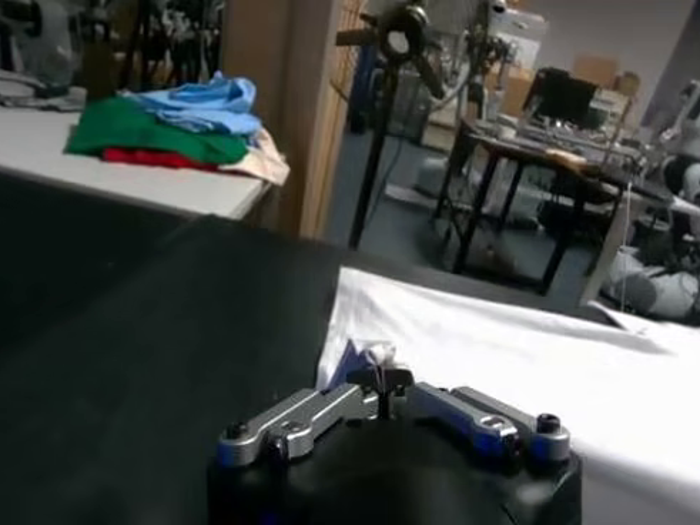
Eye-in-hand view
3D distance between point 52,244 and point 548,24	746 centimeters
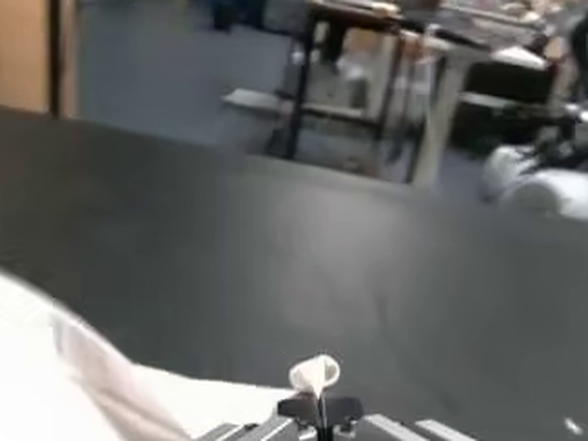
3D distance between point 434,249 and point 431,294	6 centimeters
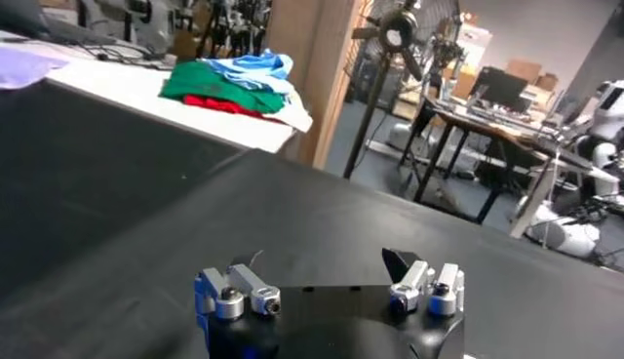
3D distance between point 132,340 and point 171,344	3 centimeters
